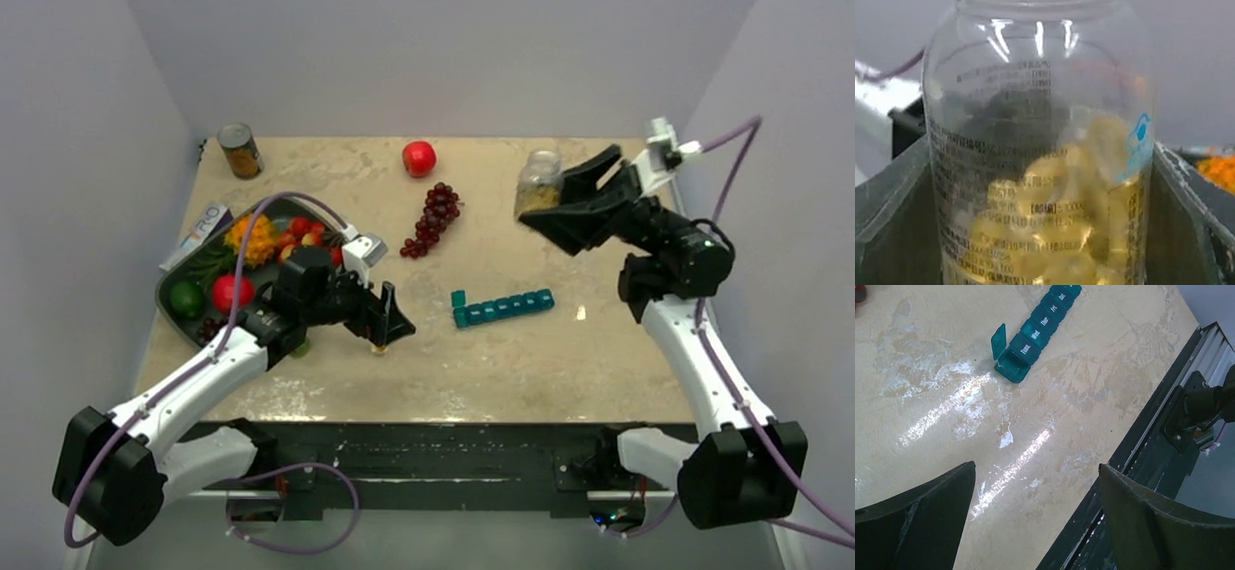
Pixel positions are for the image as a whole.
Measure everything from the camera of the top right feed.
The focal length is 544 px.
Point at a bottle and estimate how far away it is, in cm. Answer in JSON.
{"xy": [1040, 210], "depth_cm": 10.5}
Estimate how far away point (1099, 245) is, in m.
0.112
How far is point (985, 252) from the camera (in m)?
0.110
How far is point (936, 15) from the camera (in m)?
0.807
